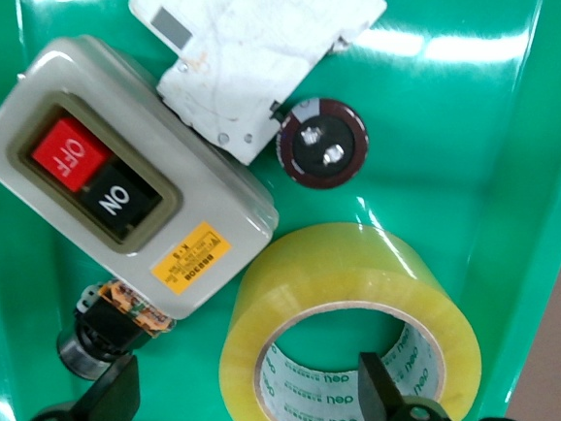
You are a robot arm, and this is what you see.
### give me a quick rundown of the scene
A green tray holds several parts seen from above, including a grey switch box, a roll of yellowish clear tape and a round dark component with two metal terminals. There's also a whitish flat metal-looking part at the top and a small part with a metal shaft at lower left. Two black gripper fingers reach in from the bottom edge.

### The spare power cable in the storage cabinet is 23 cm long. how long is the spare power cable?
23 cm

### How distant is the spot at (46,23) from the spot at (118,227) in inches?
~3.8 inches.

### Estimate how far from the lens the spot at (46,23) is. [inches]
~6.1 inches.

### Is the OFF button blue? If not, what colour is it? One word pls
Red

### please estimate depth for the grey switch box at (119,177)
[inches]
~4.9 inches.

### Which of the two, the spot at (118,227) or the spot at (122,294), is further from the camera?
The spot at (122,294).

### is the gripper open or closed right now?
The gripper is open, with a wide gap between its two black fingers.

